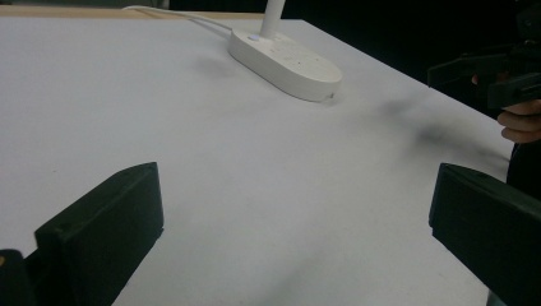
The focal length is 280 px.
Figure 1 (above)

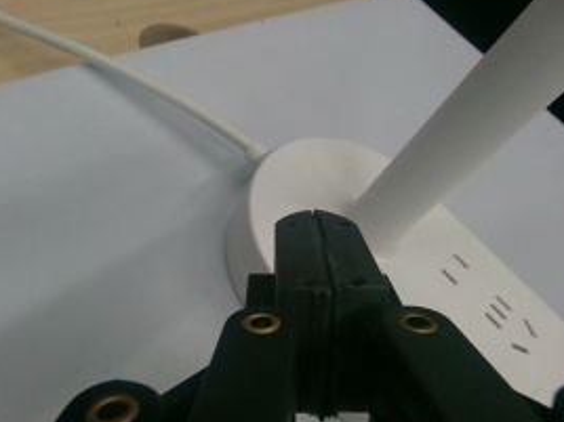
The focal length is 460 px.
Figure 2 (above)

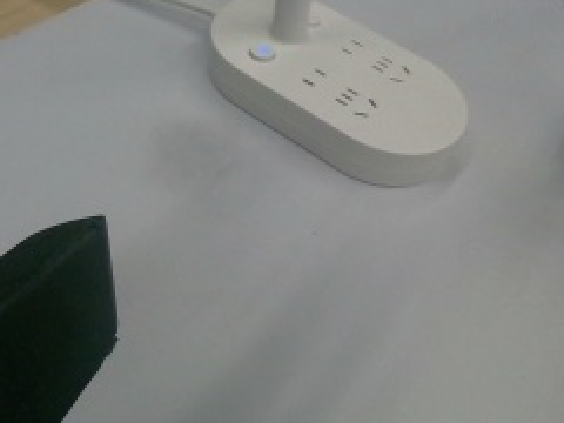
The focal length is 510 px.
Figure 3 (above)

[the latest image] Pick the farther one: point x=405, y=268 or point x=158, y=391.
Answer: Point x=405, y=268.
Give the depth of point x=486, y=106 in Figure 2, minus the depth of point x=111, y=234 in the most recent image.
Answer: -14.1cm.
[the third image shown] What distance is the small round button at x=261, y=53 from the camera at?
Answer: 31.4cm.
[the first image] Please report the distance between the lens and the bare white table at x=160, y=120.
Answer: 24.5cm.
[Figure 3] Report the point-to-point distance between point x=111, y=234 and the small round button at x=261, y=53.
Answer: 14.1cm.
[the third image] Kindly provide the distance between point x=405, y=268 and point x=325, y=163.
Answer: 8.1cm.
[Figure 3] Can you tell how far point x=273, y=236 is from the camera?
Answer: 27.6cm.
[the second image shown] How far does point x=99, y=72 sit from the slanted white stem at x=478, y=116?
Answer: 17.3cm.
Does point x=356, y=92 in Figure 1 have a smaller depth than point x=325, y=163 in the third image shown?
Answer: No.
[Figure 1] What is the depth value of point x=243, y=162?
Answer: 23.5cm.
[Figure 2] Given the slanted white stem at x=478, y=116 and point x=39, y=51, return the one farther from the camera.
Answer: Point x=39, y=51.
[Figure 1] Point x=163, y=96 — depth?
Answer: 27.4cm.
